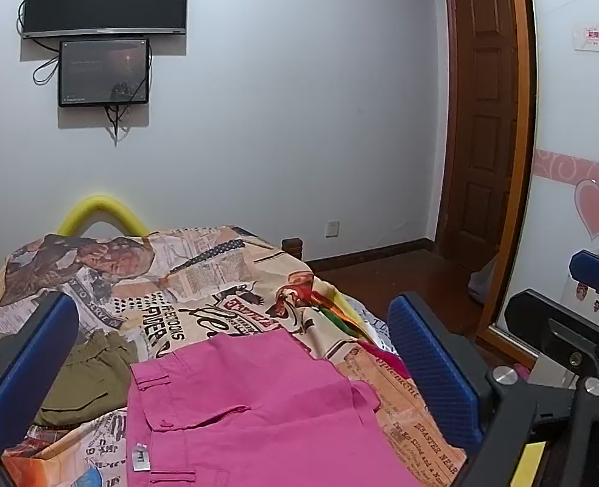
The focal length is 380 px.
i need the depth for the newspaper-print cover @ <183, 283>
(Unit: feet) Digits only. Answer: 2.8
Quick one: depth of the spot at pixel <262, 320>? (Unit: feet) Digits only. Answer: 2.4
